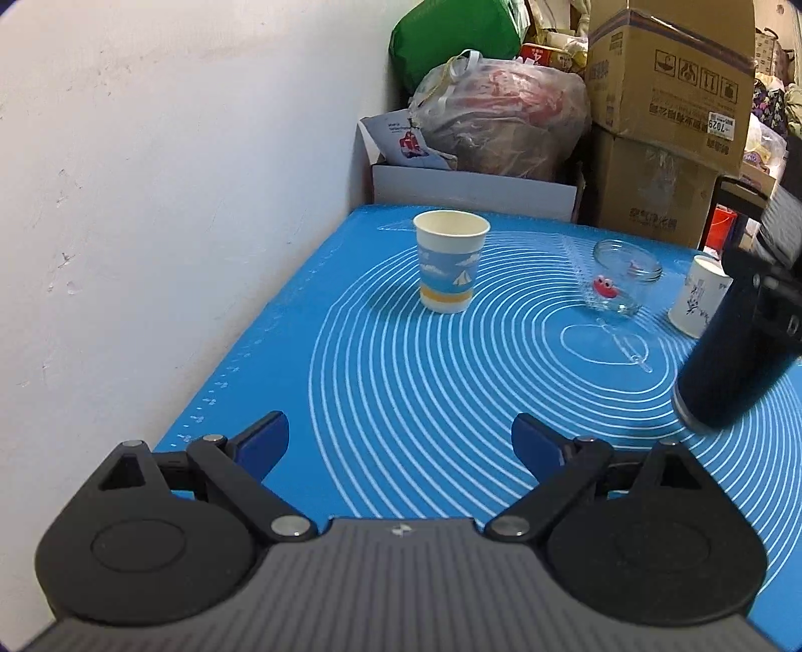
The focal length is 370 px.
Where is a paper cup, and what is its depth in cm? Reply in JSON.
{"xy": [449, 236], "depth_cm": 31.0}
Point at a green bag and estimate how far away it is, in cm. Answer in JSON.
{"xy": [441, 28], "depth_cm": 58.6}
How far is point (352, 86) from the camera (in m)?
0.524
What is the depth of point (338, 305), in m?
0.375
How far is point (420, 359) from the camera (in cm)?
31.0
